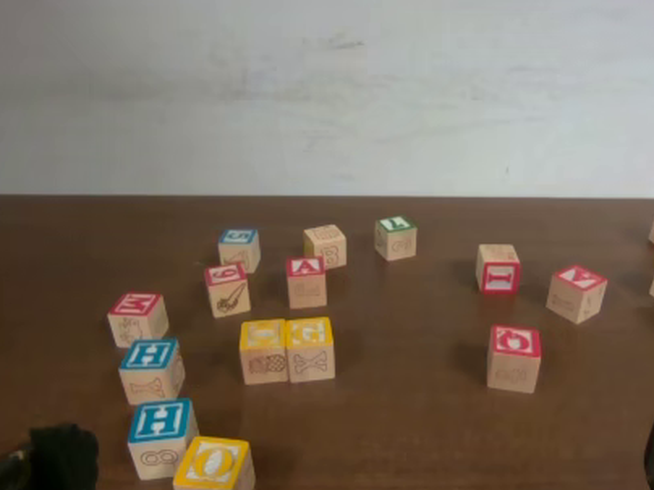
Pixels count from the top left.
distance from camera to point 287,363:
13.9 in
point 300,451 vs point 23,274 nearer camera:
point 300,451
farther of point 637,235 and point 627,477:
point 637,235
